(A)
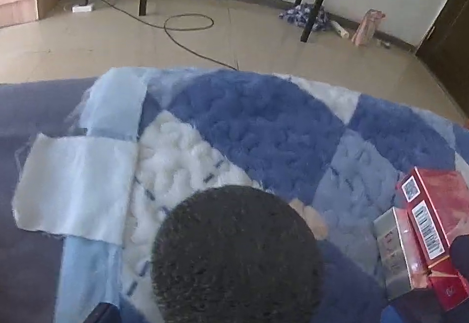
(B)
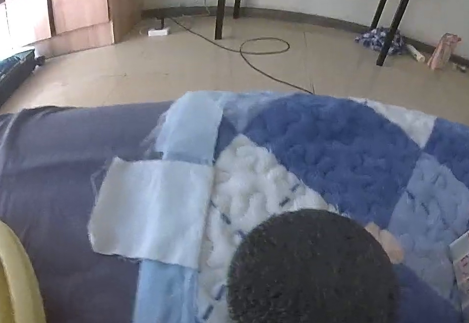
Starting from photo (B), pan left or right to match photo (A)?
Right
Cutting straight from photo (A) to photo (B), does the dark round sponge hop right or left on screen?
Right
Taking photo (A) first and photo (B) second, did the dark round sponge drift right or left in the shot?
Right
